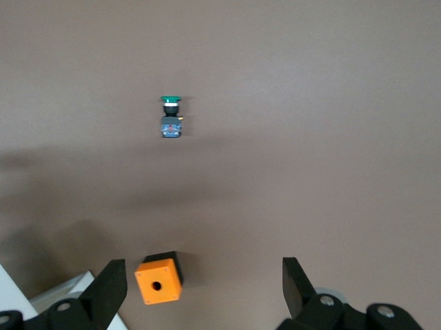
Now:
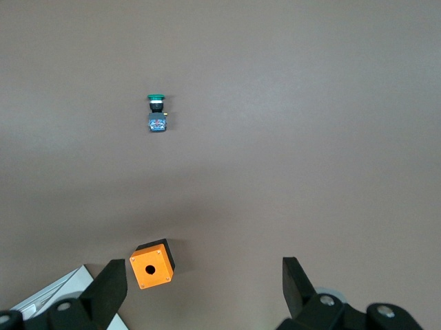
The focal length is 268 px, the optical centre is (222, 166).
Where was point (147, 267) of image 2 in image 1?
[153, 283]
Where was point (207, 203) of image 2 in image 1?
[222, 217]
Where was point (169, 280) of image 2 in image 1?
[176, 298]
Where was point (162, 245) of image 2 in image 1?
[171, 260]
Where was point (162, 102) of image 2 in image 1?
[177, 104]
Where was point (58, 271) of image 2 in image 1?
[63, 274]
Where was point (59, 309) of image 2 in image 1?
on the gripper
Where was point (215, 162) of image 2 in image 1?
[233, 174]
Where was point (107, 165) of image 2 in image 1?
[116, 170]
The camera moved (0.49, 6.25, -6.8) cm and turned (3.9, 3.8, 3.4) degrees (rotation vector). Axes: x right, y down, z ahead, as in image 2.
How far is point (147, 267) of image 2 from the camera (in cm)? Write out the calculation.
Same point in image 1: (153, 283)
Lens distortion: small
Corrected for the turn = (153, 283) rotated by (-3.9, -3.8, -3.4) degrees = (139, 313)
Disparity in y = 313 - 267 = 46 px
Pixels from centre = 313 - 166 = 147 px
Depth = (focal length · move down - pixels from centre · move ahead) / disparity = (268 · 6.25 - 147 · (-6.8)) / 46 = (1675 - (-999.6)) / 46 = 2674.6 / 46 = 58.1 cm
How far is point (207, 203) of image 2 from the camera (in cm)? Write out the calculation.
Same point in image 1: (222, 217)
Lens distortion: small
Corrected for the turn = (222, 217) rotated by (-3.9, -3.8, -3.4) degrees = (208, 237)
Disparity in y = 237 - 203 = 34 px
Pixels from centre = 237 - 166 = 71 px
Depth = (focal length · move down - pixels from centre · move ahead) / disparity = (268 · 6.25 - 71 · (-6.8)) / 34 = (1675 - (-482.8)) / 34 = 2157.8 / 34 = 63.5 cm
